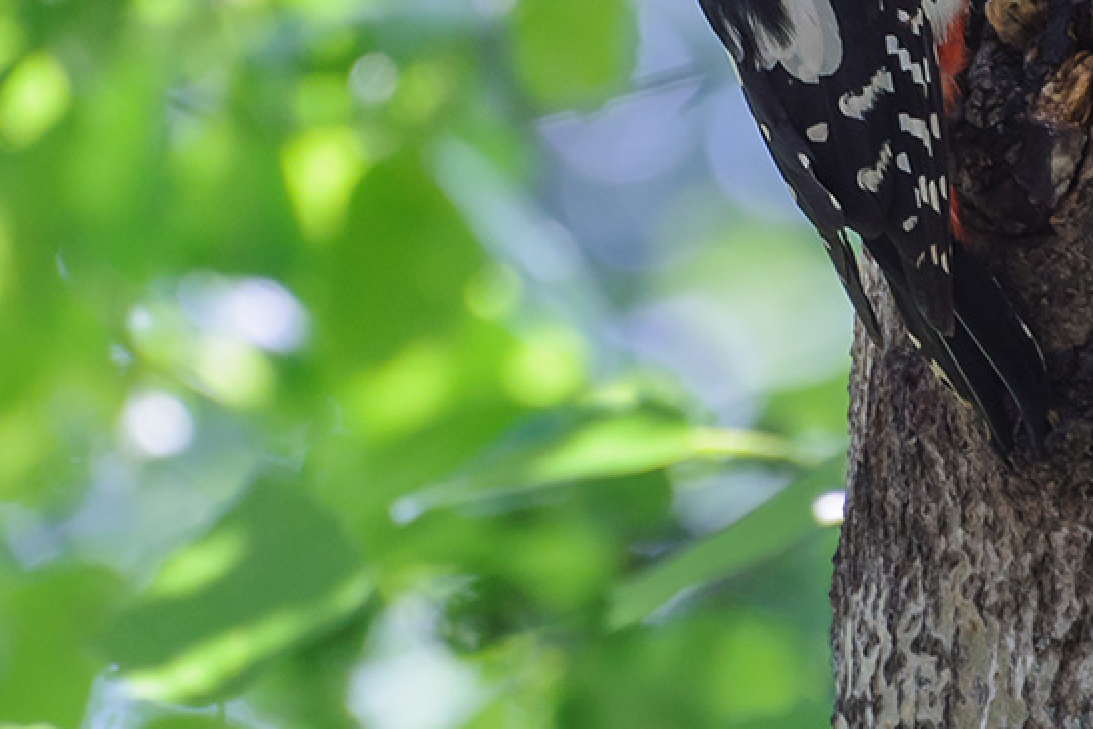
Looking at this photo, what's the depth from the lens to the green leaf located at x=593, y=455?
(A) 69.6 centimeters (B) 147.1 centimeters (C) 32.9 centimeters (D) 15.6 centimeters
(A)
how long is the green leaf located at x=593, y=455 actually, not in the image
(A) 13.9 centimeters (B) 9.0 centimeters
(B)
